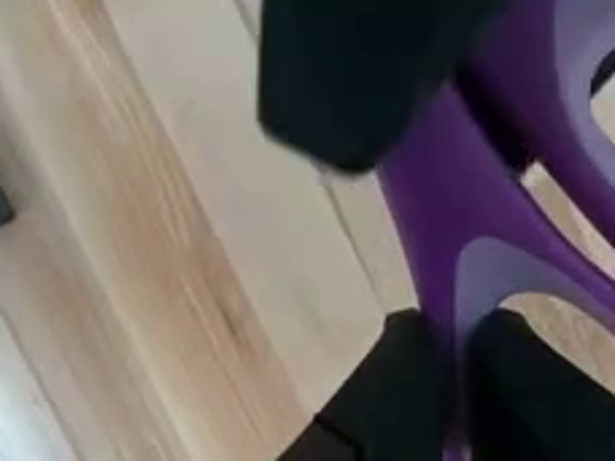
Q: Find the depth of pixel 489,281.
(A) 33 mm (B) 19 mm (C) 58 mm (D) 101 mm
A: (D)
Q: Estimate the camera's range to pixel 101,128.
(A) 1166 mm (B) 318 mm (C) 609 mm
A: (B)
Q: Between pixel 36,79 and pixel 489,281, how far is it?
(A) 250 mm (B) 146 mm
A: (A)
Q: Q: distance between pixel 101,128 and pixel 101,47?
(A) 124 mm (B) 14 mm (C) 29 mm (D) 60 mm
A: (C)
Q: What distance is pixel 101,47 from the camera at?
(A) 650 mm (B) 319 mm
A: (B)
Q: Less than 50 mm from the camera: is that where pixel 427,373 is?
(A) Yes (B) No
A: (B)
